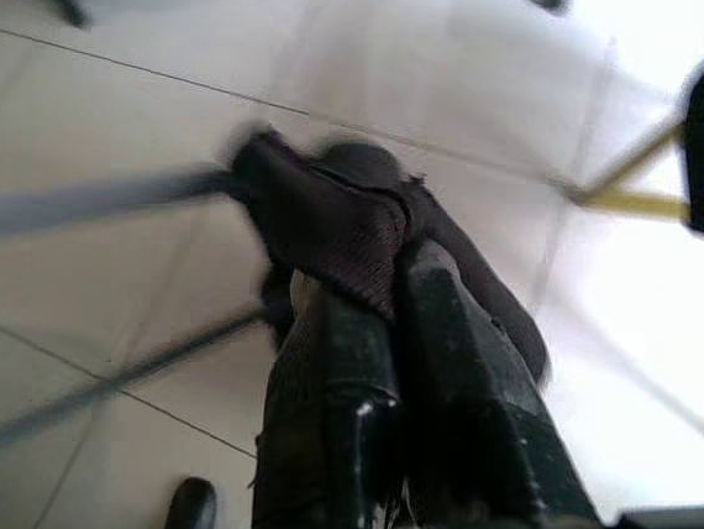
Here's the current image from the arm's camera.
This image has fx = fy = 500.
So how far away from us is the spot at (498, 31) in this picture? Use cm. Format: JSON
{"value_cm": 85.6}
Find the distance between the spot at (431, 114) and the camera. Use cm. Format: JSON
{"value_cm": 82.4}
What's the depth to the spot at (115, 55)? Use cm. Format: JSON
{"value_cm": 96.6}
